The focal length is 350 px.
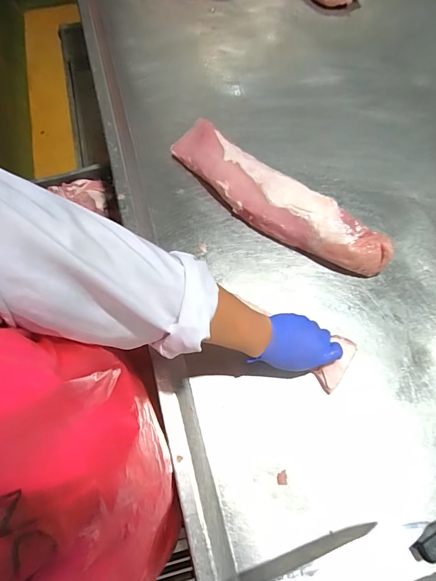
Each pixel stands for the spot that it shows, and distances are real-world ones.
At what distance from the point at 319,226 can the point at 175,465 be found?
1.431 ft

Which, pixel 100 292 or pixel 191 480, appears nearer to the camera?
pixel 100 292

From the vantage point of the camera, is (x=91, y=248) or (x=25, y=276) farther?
(x=91, y=248)

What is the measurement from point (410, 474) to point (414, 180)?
1.780ft

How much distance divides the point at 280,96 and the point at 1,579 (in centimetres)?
90.3

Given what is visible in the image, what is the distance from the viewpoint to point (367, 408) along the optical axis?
54.8cm

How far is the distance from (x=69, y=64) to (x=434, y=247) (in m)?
2.18

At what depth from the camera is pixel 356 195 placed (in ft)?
2.28

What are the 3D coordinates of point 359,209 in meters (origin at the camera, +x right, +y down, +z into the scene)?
(0.275, -0.156, 0.675)

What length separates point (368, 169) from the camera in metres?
0.71

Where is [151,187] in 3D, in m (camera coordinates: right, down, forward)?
(-0.128, -0.200, 0.695)

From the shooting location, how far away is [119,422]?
32.6cm

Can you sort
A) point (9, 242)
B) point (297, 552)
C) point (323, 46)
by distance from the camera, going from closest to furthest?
1. point (9, 242)
2. point (297, 552)
3. point (323, 46)

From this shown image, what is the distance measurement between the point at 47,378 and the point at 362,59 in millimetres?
971

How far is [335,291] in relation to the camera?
0.61 m

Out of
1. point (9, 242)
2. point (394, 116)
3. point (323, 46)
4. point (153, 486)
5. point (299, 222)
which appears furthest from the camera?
point (323, 46)

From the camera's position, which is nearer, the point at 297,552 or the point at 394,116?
the point at 297,552

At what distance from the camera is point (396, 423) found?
1.738ft

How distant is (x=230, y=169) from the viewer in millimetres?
657

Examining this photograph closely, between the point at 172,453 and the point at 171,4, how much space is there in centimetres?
108.3

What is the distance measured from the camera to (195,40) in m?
0.89

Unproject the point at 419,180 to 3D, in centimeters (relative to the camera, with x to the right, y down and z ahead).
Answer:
(40.6, -22.0, 69.7)

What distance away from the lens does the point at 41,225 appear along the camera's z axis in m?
0.25
